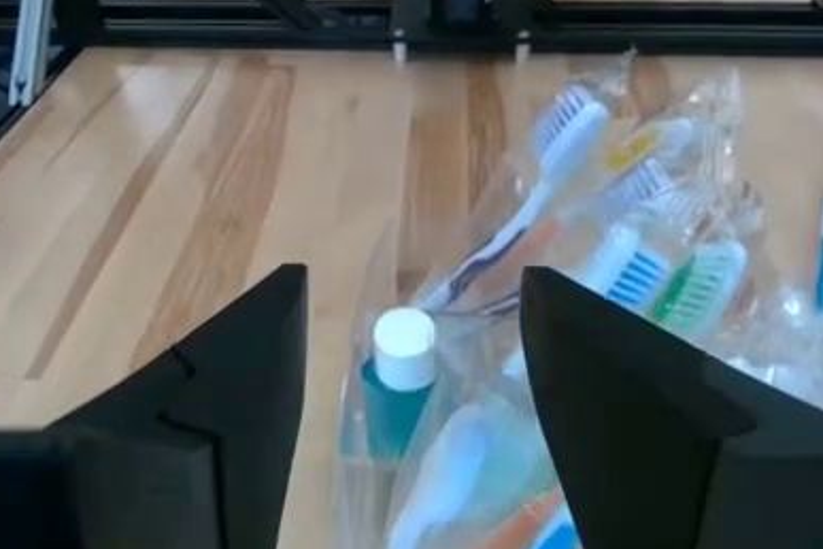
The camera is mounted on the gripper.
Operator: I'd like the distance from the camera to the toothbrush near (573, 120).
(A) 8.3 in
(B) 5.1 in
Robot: (A)
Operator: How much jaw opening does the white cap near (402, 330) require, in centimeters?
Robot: 2.1 cm
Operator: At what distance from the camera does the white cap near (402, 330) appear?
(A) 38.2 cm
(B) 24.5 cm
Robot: (B)
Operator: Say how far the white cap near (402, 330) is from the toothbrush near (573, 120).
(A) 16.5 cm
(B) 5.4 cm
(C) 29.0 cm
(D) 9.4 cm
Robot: (D)
